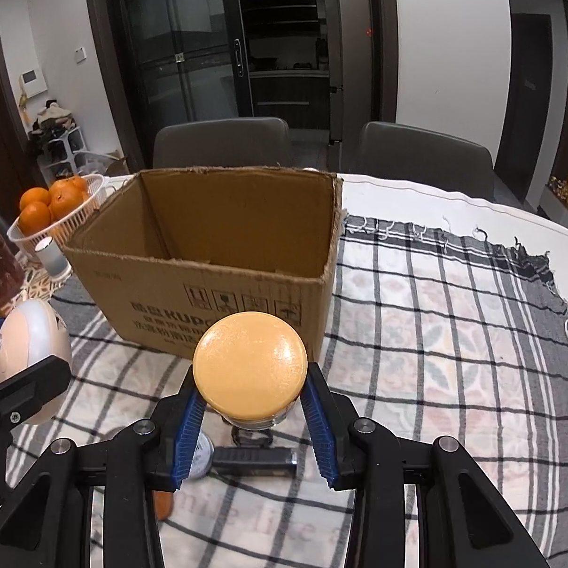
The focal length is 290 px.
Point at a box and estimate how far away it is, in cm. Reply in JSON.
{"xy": [210, 255], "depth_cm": 37.7}
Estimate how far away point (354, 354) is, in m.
0.288
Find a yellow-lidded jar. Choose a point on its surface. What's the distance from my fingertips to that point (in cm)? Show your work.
Where the fingertips would meet: pixel (254, 377), depth ~ 12.9 cm
Yellow-lidded jar: pixel (249, 374), depth ~ 9.4 cm
Forward = object depth - fingertip depth = 9.4 - 12.9 = -3.5 cm
Right of the fingertips ~ -0.2 cm
Down from the fingertips ~ -1.1 cm
Distance = sqrt(forward**2 + right**2 + down**2) = sqrt((-3.5)**2 + (-0.2)**2 + (-1.1)**2) = 3.7 cm
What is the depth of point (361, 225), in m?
0.435
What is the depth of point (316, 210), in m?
0.279
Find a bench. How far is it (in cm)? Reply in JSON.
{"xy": [459, 331], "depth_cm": 28.4}
